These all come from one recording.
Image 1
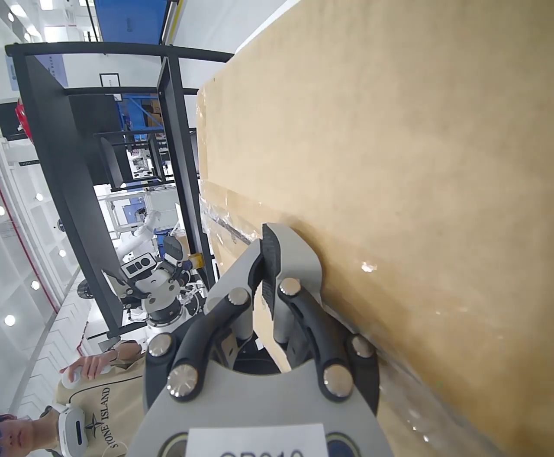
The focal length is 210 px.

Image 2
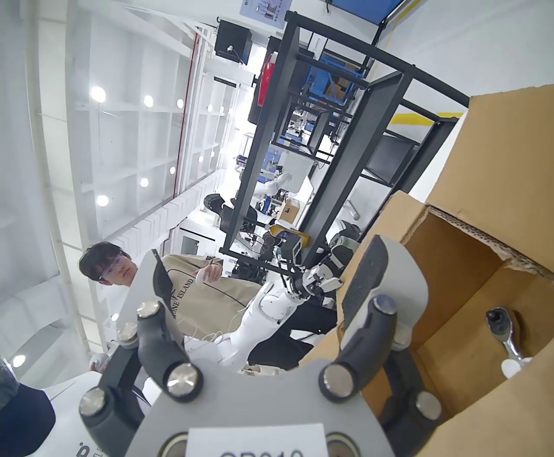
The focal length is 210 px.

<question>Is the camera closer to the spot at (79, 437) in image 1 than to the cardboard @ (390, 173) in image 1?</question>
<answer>Nope</answer>
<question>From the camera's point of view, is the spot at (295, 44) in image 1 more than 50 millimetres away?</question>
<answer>Yep</answer>
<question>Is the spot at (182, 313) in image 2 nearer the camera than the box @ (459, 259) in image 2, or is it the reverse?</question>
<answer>Closer: the box @ (459, 259) in image 2</answer>
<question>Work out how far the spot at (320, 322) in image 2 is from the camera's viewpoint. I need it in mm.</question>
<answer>1130 millimetres or so.</answer>
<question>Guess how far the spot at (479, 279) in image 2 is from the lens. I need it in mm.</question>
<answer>Around 289 millimetres.</answer>
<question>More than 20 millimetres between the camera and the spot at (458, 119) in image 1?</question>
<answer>Yep</answer>
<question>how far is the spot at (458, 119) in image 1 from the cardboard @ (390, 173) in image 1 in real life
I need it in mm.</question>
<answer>About 23 millimetres.</answer>
